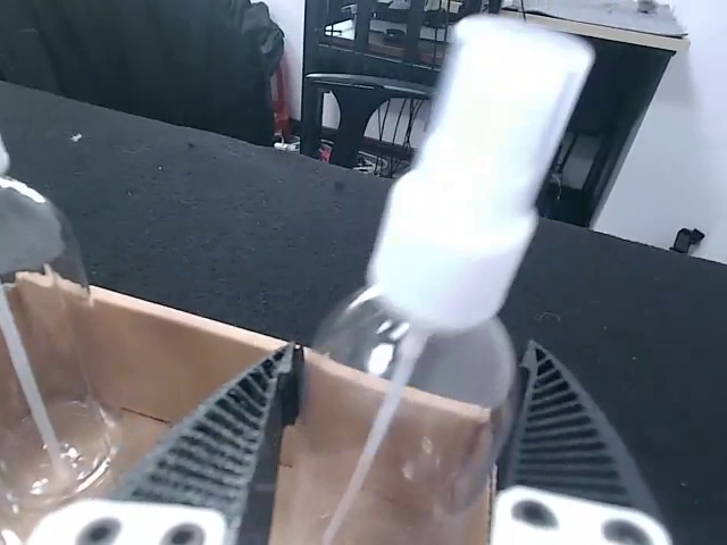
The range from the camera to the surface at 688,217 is 1386 mm.
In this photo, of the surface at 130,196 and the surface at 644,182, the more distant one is the surface at 644,182.
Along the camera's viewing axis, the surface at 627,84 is 1312 mm out.
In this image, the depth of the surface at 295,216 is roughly 289 mm.
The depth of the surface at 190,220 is 277 mm.
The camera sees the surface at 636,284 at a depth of 266 mm.
